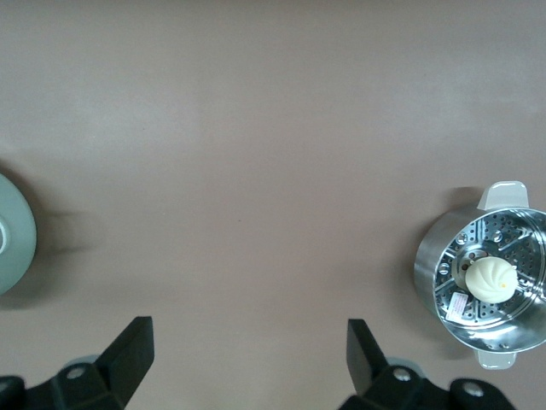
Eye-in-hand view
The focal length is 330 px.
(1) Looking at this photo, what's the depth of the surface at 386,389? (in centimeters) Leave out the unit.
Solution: 9.8
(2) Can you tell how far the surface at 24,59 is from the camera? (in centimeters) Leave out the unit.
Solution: 54.1
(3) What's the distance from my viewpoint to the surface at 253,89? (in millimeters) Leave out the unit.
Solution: 545
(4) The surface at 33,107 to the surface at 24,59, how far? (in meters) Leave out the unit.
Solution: 0.076
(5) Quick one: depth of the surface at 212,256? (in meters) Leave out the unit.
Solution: 0.590
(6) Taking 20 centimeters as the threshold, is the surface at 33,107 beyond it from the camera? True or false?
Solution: True.
